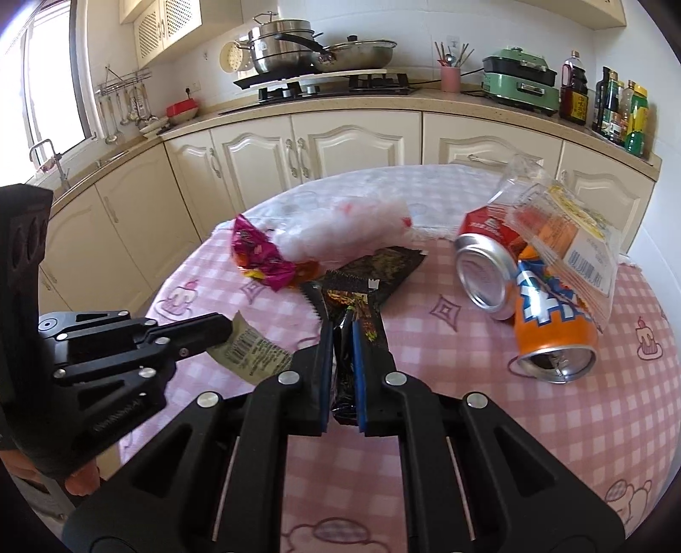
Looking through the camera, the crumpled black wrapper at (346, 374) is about 10.7 centimetres away.
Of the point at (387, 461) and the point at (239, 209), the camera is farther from the point at (239, 209).
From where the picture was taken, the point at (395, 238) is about 21.0 centimetres away.
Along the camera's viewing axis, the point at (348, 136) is 71.7 centimetres out.
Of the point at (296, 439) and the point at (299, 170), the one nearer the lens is the point at (296, 439).
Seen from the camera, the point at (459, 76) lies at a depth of 76.8 centimetres.
